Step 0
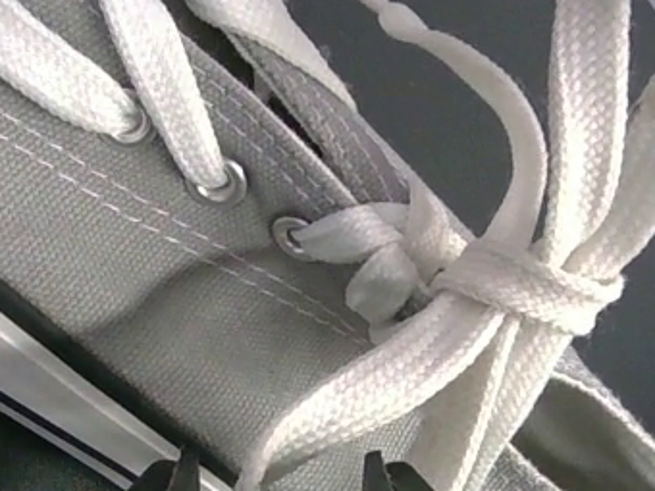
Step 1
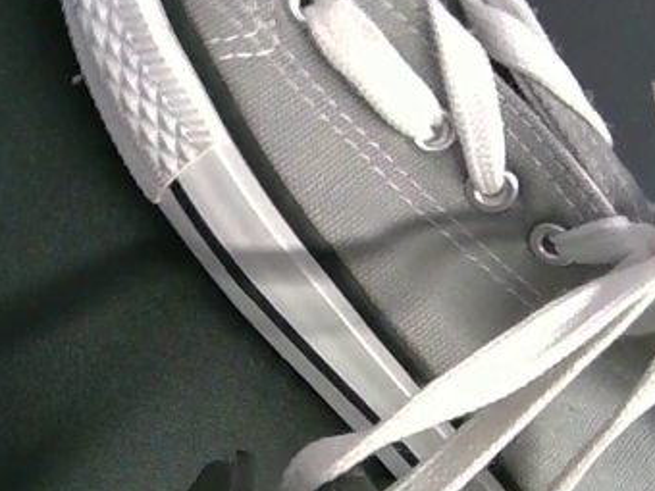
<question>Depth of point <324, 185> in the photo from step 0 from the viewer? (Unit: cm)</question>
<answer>11.0 centimetres</answer>
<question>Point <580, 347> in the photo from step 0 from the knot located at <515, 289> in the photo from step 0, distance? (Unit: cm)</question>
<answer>20.5 centimetres</answer>
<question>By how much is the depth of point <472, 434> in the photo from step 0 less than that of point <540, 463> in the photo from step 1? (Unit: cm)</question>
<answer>3.8 centimetres</answer>
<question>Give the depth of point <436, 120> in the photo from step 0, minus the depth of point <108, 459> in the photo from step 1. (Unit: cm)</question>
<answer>14.7 centimetres</answer>
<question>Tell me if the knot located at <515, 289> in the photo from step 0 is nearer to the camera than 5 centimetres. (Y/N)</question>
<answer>N</answer>
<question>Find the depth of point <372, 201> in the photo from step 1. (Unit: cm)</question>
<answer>13.9 centimetres</answer>
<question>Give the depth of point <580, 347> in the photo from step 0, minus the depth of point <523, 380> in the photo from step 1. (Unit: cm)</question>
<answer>17.4 centimetres</answer>
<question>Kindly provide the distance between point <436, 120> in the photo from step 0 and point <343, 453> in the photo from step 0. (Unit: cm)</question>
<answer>16.9 centimetres</answer>
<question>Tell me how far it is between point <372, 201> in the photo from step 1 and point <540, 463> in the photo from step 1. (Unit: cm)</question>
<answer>5.7 centimetres</answer>
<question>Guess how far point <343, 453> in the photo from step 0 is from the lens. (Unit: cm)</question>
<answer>12.7 centimetres</answer>
